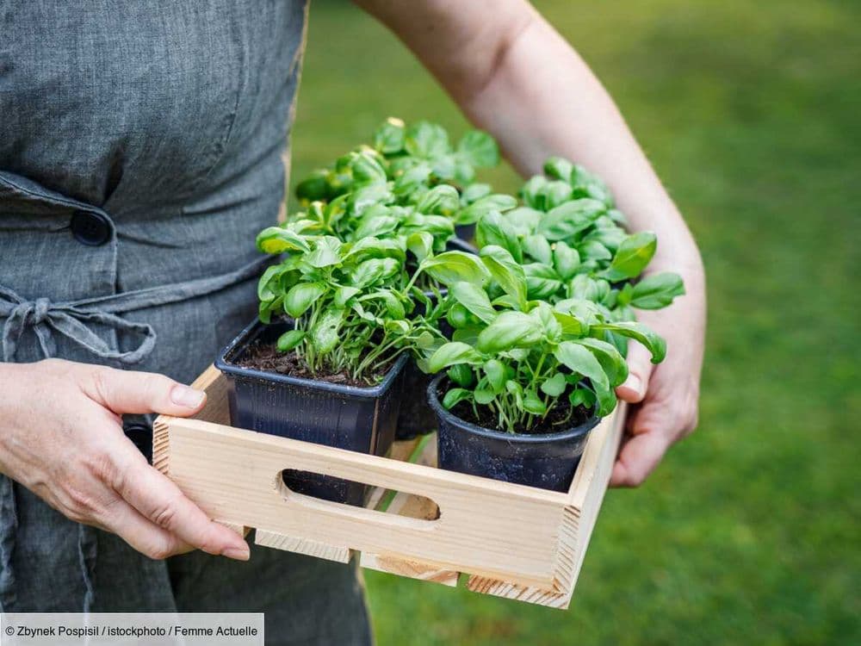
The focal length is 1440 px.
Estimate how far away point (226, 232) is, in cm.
93.0
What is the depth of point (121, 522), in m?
0.81
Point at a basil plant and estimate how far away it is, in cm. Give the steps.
Pixel: (529, 348)
Opposite edges: (448, 320), (659, 360)
Size in pixels = sqrt((659 - 448)**2 + (360 - 320)**2) = 215 px
Actual size ~ 11.7 cm
Depth = focal length * actual size / size in pixels = 1440 * 11.7 / 215 = 78.4 cm
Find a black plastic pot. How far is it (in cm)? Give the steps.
Pixel: (312, 412)
Opposite edges: (217, 360), (386, 451)
Size in pixels = sqrt((386 - 217)**2 + (451 - 360)**2) = 192 px
Actual size ~ 10.8 cm
Depth = focal length * actual size / size in pixels = 1440 * 10.8 / 192 = 81.0 cm
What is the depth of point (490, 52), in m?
1.04
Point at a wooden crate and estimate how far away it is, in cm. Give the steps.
Pixel: (394, 508)
Opposite edges: (153, 456), (587, 543)
Size in pixels = sqrt((587 - 153)**2 + (543 - 456)**2) = 443 px
Actual size ~ 24.2 cm
Depth = focal length * actual size / size in pixels = 1440 * 24.2 / 443 = 78.7 cm
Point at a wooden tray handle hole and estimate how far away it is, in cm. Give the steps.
Pixel: (355, 496)
Opposite edges: (275, 481), (439, 513)
Size in pixels = sqrt((439 - 275)**2 + (513 - 481)**2) = 167 px
Actual size ~ 9.5 cm
Depth = focal length * actual size / size in pixels = 1440 * 9.5 / 167 = 81.9 cm
